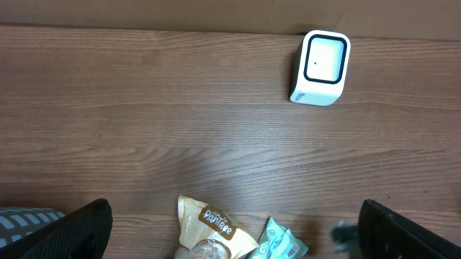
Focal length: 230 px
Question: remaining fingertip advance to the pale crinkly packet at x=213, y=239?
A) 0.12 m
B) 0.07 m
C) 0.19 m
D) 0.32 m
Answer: C) 0.19 m

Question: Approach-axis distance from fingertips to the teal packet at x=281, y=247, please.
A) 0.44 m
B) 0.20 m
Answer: B) 0.20 m

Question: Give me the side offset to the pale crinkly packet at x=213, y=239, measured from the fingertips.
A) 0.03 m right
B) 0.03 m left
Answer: B) 0.03 m left

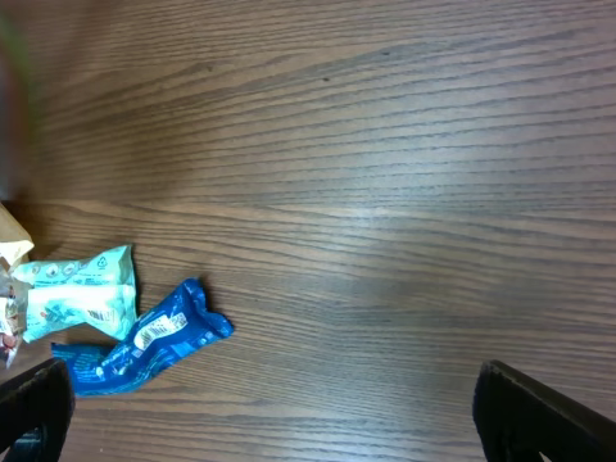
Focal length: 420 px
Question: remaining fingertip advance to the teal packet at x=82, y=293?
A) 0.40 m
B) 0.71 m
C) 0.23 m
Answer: C) 0.23 m

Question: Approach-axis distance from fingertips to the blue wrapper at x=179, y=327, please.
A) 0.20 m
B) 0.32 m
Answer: A) 0.20 m

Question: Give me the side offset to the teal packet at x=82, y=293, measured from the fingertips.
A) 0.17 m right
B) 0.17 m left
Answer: B) 0.17 m left

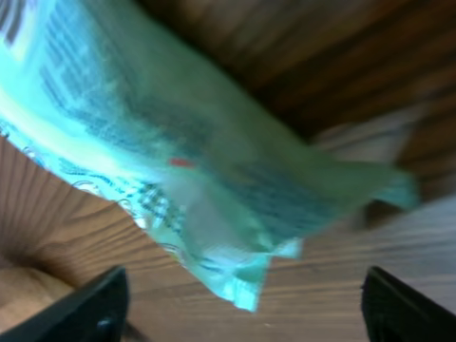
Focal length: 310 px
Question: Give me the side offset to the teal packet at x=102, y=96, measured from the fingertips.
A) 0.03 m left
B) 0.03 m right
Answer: A) 0.03 m left

